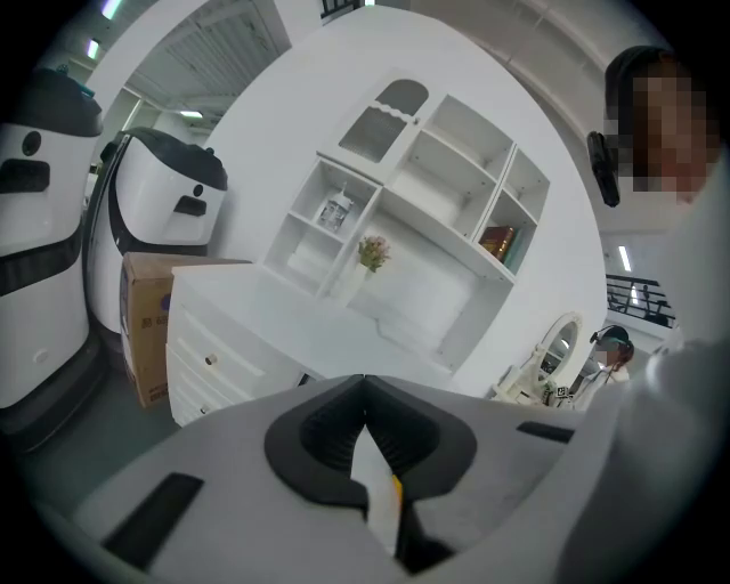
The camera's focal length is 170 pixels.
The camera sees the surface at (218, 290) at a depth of 0.345 meters.
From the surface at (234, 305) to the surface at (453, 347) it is 0.917 meters.
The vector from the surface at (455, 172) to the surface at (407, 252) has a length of 0.457 meters.
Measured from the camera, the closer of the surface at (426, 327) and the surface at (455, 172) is the surface at (455, 172).
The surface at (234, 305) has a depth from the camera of 0.341 meters.
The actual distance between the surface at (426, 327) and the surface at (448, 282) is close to 0.275 meters.
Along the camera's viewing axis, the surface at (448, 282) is 0.860 meters out.
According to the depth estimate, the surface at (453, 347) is 0.800 meters from the camera.
